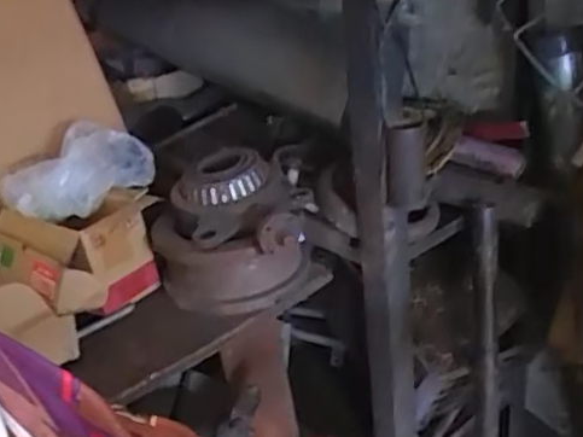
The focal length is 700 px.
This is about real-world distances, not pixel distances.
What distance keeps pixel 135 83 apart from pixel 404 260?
2.588 ft

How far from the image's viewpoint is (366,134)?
0.93m

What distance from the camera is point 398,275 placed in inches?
41.36

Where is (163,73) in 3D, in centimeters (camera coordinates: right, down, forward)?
(-29.1, -33.1, 159.9)

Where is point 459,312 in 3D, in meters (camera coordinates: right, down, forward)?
(0.310, 0.173, 1.302)

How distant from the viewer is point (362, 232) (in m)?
1.03

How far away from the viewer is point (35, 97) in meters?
1.12

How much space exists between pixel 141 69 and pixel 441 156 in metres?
0.82

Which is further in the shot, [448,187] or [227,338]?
[448,187]

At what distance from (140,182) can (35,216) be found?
16.0cm

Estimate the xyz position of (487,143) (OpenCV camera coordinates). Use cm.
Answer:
(31.7, -12.2, 113.9)

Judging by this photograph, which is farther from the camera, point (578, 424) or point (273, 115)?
point (578, 424)

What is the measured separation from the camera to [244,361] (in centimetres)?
106.1

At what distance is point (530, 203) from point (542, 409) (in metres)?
0.62

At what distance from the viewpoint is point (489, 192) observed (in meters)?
1.09

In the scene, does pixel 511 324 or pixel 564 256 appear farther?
pixel 511 324

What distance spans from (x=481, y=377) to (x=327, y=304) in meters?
0.34

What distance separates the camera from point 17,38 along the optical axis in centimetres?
109.4

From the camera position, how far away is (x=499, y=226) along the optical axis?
43.13 inches

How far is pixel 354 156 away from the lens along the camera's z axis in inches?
38.59

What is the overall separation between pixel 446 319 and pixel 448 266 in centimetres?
13.5

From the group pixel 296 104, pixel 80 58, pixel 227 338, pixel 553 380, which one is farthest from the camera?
pixel 553 380

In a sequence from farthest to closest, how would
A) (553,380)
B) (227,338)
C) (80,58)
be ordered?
(553,380) > (80,58) > (227,338)
